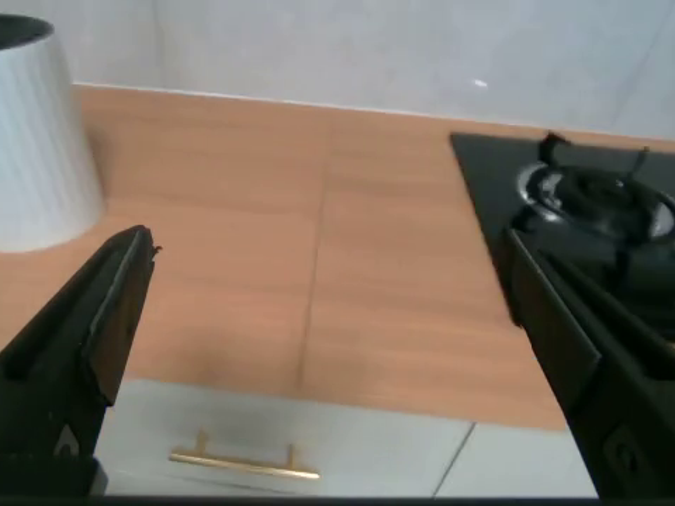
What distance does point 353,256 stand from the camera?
496 mm

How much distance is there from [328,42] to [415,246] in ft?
1.453

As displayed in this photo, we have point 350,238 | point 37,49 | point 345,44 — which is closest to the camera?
point 37,49

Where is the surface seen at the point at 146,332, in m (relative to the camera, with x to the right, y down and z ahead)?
(-0.167, 0.070, 0.388)

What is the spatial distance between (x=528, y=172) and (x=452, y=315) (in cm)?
31.9

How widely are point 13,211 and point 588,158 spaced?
2.477 feet

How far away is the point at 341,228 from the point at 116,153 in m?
0.329

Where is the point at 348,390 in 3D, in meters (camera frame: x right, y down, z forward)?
(0.008, 0.112, 0.378)

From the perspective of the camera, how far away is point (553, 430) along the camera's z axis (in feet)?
1.231

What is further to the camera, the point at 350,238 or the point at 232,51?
the point at 232,51

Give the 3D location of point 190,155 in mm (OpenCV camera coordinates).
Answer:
(-204, -136, 620)

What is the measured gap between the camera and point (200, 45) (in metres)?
0.776

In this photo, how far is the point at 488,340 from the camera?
431 millimetres

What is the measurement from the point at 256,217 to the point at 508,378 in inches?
12.10

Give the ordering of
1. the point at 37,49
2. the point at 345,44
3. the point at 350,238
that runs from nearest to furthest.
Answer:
the point at 37,49, the point at 350,238, the point at 345,44

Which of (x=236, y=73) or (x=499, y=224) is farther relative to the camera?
(x=236, y=73)

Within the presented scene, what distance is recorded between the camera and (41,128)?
1.299 ft

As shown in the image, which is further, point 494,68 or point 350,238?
point 494,68

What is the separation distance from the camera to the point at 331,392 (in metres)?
0.374

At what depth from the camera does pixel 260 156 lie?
636 mm

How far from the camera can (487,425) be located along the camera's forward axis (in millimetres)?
375

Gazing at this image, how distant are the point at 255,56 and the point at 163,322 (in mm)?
564

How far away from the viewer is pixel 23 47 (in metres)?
0.360
